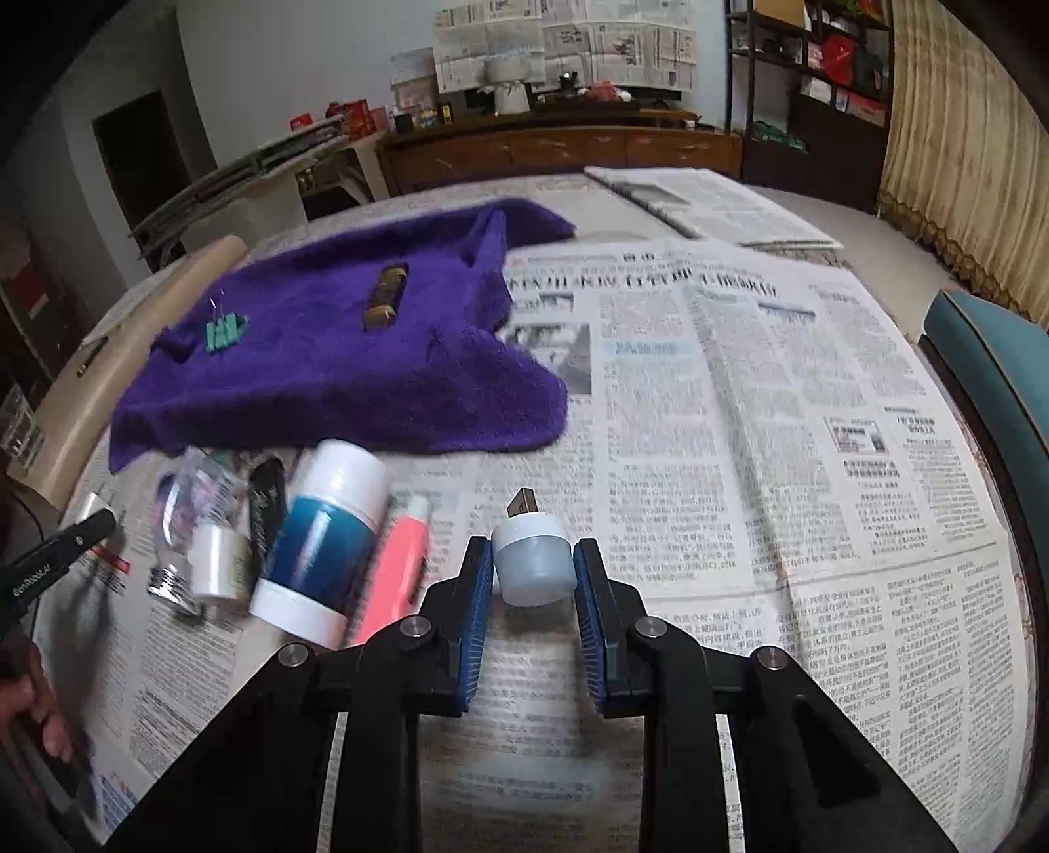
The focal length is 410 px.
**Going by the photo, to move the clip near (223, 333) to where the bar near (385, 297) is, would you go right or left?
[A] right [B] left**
A

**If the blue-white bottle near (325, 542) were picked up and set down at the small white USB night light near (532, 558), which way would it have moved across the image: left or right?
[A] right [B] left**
A

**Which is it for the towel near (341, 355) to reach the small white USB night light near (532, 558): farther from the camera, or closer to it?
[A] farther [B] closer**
B

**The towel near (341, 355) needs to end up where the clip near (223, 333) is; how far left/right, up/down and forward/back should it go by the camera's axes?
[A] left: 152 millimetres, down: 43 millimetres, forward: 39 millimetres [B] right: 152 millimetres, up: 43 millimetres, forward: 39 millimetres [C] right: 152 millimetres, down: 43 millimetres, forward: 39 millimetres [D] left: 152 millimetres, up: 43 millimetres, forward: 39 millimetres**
D

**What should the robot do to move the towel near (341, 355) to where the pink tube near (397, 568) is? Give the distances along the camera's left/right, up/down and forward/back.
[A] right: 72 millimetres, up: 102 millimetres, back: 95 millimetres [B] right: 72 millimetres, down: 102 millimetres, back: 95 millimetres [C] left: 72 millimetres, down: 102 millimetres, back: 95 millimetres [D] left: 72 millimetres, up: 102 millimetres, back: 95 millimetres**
B

